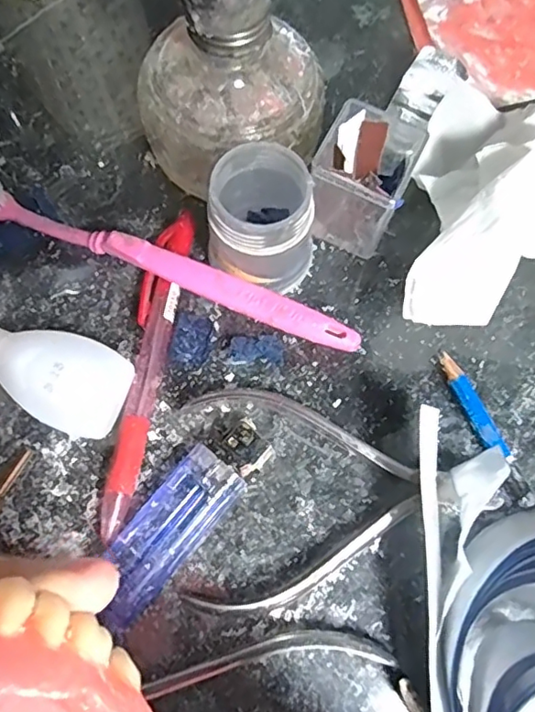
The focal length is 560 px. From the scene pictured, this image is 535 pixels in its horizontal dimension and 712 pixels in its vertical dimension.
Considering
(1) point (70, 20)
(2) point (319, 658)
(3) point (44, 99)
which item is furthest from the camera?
(1) point (70, 20)

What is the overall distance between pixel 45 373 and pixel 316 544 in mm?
120

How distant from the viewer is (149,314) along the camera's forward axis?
229mm

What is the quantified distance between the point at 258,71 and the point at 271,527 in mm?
173

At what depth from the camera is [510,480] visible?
0.212 m

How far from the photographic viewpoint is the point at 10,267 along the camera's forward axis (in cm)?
24.4

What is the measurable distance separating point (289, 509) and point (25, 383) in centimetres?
11.0

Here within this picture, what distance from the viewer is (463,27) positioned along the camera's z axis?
0.279 meters

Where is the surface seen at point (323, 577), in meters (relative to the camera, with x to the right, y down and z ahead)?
(0.020, 0.079, 0.202)

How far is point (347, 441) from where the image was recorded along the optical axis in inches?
8.41

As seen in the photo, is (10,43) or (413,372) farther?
(10,43)

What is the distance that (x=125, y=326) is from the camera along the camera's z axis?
0.237m

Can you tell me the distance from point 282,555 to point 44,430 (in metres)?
0.105

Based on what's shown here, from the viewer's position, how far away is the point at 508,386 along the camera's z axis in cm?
23.0

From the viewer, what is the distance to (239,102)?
8.40 inches

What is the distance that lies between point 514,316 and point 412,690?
15.1 cm

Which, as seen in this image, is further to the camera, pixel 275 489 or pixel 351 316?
pixel 351 316

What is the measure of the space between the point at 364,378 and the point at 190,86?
0.132 m

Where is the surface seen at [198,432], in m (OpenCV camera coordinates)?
(-0.027, 0.030, 0.224)

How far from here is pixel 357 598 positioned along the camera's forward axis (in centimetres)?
20.6

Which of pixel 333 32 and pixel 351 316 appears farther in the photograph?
pixel 333 32

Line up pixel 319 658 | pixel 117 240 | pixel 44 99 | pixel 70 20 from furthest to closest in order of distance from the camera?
pixel 70 20 → pixel 44 99 → pixel 117 240 → pixel 319 658

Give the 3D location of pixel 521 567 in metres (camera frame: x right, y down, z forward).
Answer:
(0.083, 0.070, 0.185)
